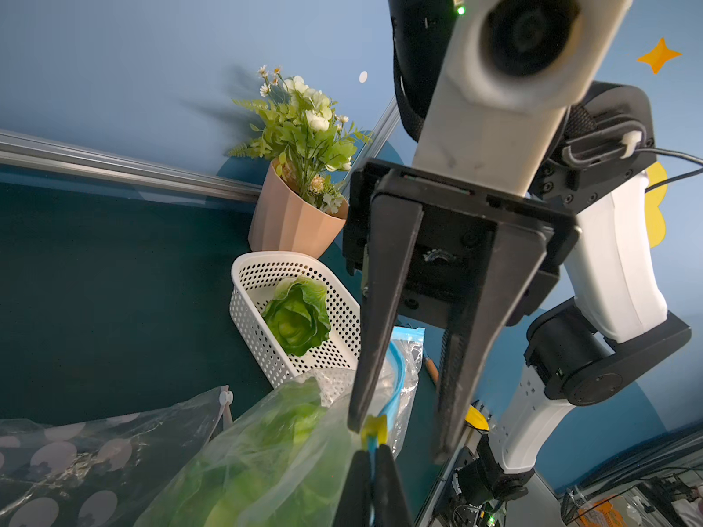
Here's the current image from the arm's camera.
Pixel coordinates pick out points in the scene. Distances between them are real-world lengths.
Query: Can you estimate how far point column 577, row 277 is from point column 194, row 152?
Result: 640 mm
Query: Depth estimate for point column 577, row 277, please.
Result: 270 mm
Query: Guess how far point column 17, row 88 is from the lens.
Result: 408 mm
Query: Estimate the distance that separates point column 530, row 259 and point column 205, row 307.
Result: 486 mm
